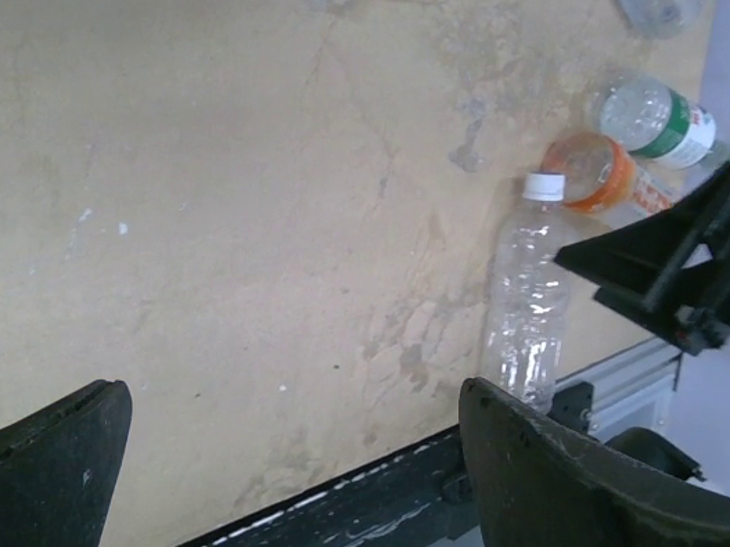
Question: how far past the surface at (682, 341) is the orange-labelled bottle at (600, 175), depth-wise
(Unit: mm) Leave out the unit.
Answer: 84

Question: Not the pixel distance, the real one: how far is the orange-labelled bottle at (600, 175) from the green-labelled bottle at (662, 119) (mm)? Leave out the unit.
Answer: 86

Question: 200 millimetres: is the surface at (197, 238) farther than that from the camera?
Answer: yes

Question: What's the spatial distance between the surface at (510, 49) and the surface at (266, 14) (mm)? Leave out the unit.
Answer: 216

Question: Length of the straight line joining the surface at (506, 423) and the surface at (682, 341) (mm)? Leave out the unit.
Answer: 355

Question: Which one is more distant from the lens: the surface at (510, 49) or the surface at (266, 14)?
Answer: surface at (510, 49)

